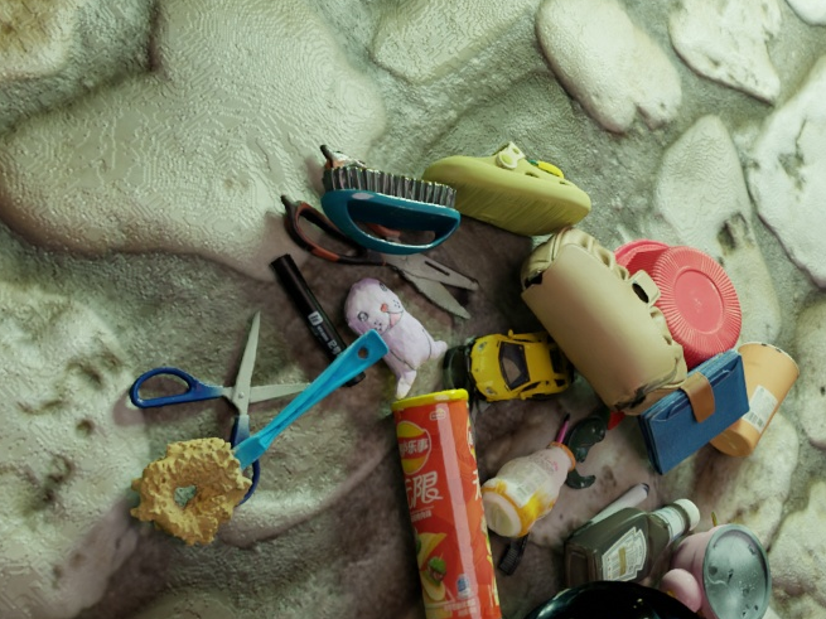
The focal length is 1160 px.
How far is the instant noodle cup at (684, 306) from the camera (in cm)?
129.4
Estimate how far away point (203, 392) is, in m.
0.961
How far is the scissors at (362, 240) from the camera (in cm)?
109.6
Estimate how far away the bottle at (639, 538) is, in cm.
121.2
